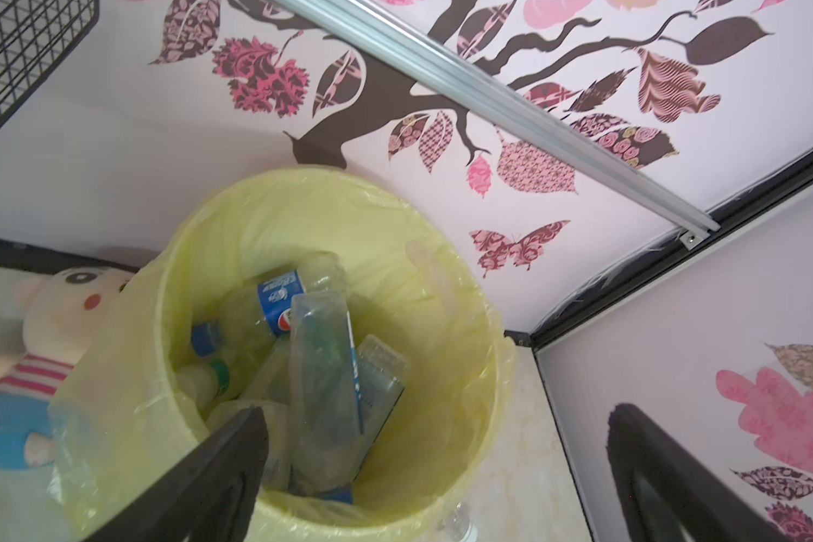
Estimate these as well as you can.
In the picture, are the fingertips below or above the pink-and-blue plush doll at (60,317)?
below
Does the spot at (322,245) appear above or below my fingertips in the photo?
above
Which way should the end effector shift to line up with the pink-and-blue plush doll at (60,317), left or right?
left
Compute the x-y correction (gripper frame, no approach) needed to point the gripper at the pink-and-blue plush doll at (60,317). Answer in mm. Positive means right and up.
-343, -137
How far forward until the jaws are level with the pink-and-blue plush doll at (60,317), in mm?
206
